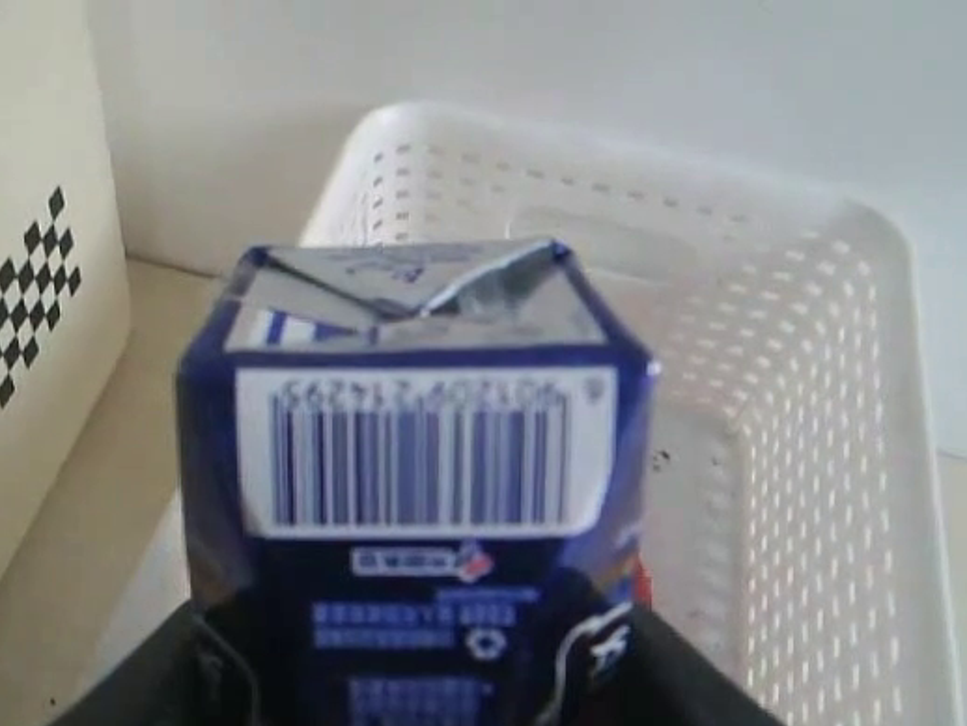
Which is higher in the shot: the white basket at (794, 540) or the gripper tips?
the white basket at (794, 540)
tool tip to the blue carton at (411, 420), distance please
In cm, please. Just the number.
5.2
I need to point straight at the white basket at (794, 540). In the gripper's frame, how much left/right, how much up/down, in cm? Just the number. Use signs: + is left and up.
[-10.0, -4.2]
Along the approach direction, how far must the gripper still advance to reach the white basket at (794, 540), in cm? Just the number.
11.3
